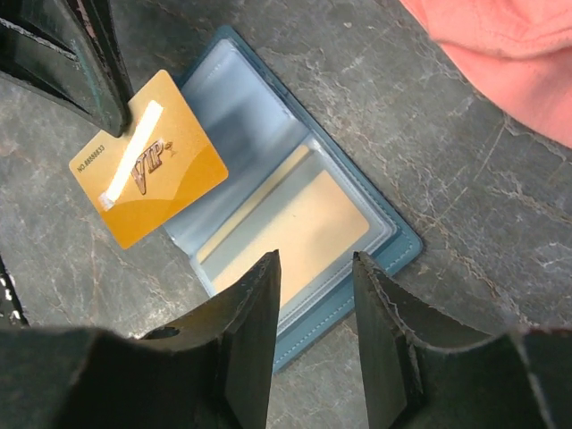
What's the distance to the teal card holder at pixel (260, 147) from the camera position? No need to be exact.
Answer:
19 centimetres from the camera.
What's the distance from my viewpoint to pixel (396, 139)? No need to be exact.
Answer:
Roughly 17 centimetres.
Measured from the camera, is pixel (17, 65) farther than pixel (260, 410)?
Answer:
yes
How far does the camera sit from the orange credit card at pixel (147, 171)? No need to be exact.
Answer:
The orange credit card at pixel (147, 171) sits about 19 centimetres away.
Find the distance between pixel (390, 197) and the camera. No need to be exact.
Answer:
Roughly 17 centimetres.
